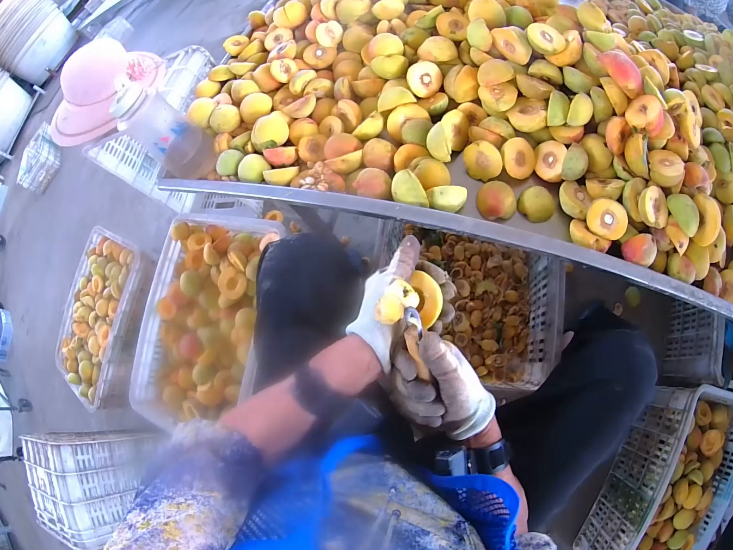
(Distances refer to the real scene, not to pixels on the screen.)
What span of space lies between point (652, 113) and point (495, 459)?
0.48 metres

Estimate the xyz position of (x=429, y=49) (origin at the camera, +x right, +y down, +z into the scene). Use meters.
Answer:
(0.108, -0.366, 0.447)

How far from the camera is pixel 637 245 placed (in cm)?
34.0

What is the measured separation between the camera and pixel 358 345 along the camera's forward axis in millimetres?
324

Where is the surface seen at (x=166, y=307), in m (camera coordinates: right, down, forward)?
(-0.483, 0.073, 0.706)

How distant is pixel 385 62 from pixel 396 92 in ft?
0.21

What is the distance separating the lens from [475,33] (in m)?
0.40

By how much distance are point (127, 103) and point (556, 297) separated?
77.7cm

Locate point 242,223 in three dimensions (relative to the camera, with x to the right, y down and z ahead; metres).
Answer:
(-0.269, -0.115, 0.687)

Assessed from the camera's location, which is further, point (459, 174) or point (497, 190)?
point (459, 174)

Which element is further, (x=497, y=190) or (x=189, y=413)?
(x=189, y=413)

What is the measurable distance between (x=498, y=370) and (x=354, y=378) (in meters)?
0.44

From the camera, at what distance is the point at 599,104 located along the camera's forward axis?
1.112ft

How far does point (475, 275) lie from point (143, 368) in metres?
0.83

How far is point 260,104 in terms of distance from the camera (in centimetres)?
52.4

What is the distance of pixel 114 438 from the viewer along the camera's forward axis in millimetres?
555

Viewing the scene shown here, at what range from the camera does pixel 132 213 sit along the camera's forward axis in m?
1.18

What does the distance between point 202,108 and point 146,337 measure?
546mm

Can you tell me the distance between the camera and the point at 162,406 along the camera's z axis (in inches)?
25.36

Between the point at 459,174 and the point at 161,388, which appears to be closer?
the point at 459,174

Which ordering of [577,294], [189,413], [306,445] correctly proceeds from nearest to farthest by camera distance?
1. [306,445]
2. [189,413]
3. [577,294]

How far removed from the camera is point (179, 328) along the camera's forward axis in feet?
2.30

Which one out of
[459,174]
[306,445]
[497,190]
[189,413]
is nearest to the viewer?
[306,445]
